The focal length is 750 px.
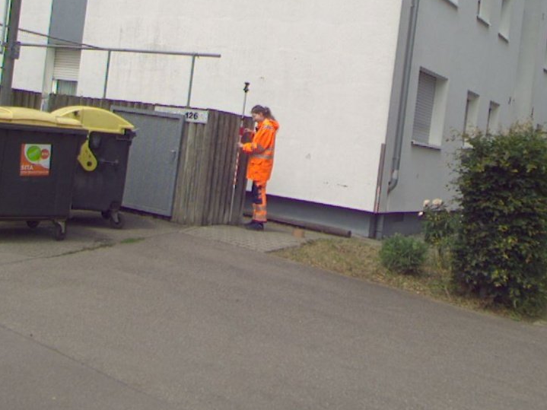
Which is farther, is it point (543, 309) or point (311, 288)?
point (543, 309)

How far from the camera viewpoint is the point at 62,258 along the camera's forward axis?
762 centimetres

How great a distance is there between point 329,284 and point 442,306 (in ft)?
3.85

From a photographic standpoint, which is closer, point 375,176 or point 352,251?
point 352,251

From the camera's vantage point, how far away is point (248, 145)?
441 inches

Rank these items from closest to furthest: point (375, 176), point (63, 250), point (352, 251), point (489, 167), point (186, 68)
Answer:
point (489, 167), point (63, 250), point (352, 251), point (375, 176), point (186, 68)

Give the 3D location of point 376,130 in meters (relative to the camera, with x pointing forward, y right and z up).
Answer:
(12.47, 1.72, 1.21)

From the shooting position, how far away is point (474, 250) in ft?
26.1

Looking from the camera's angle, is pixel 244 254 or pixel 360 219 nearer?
pixel 244 254

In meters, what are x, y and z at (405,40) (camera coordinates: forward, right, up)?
(12.49, 2.23, 2.67)

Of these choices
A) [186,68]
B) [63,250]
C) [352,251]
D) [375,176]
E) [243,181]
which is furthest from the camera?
[186,68]

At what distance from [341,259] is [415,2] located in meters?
5.13

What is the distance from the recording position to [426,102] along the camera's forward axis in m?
14.5

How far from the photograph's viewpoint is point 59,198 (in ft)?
26.5

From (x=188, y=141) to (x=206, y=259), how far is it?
8.61ft

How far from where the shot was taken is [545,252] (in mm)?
7886

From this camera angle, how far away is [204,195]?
10434 mm

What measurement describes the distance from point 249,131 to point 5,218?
14.3 feet

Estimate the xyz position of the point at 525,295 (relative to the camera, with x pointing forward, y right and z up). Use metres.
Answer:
(7.76, 2.57, -0.88)

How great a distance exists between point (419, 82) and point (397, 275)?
17.5ft

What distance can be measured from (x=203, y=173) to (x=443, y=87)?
644cm

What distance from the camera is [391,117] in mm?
12384

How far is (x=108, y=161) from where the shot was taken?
923cm
